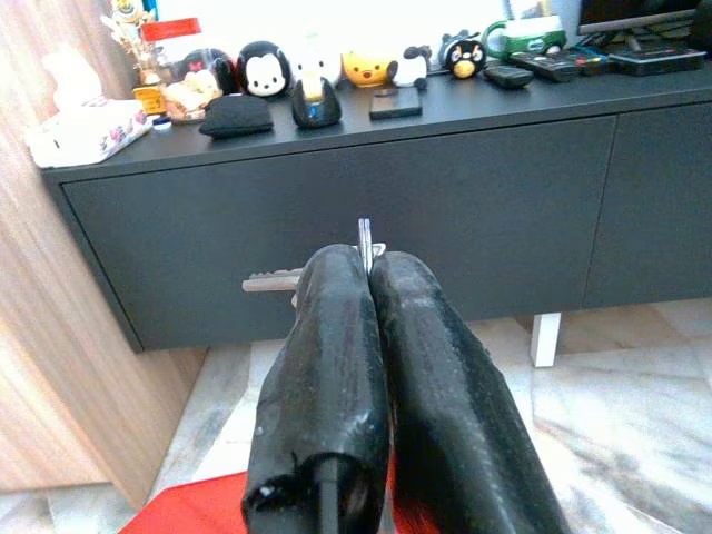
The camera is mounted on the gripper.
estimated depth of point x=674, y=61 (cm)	67.5
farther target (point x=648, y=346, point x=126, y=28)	point x=648, y=346
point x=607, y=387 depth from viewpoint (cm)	88.7
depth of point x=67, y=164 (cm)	63.7
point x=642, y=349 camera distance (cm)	95.3
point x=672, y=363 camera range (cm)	91.3
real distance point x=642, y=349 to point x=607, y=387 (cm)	14.4
